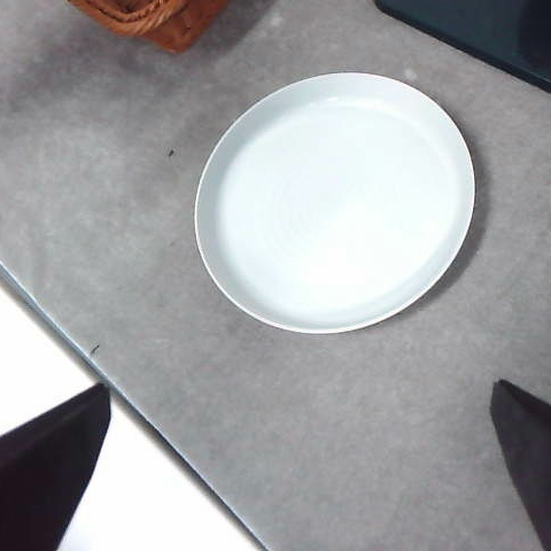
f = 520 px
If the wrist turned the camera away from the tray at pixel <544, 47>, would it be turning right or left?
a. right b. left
b. left

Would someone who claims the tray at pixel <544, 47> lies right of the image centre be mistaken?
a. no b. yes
a. no

